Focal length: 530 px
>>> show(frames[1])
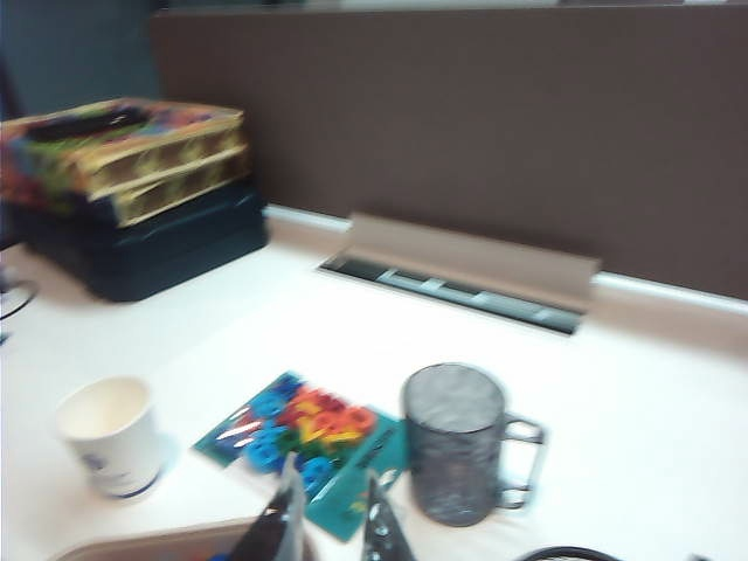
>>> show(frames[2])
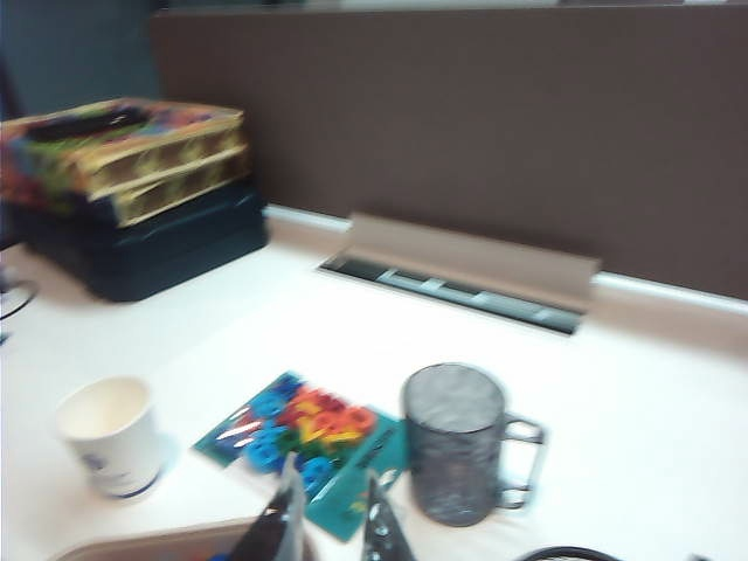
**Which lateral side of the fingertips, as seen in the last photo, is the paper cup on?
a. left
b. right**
a.

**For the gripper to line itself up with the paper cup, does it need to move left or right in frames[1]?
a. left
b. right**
a.

